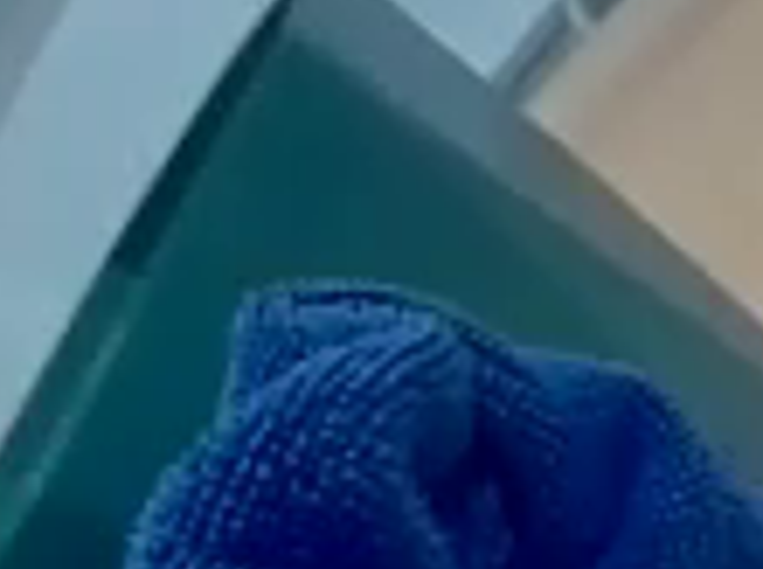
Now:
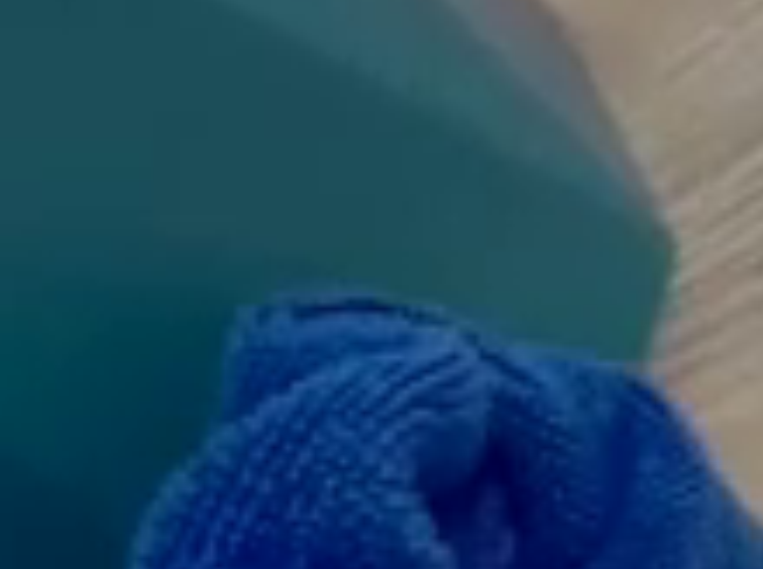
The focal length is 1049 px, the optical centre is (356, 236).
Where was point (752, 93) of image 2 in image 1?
out of view
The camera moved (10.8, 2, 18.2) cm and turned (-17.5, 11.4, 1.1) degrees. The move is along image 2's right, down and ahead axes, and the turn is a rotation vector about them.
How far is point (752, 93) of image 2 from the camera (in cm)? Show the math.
Match in image 1: out of view, so can't triangulate
Estimated depth ≈ 15.3 cm
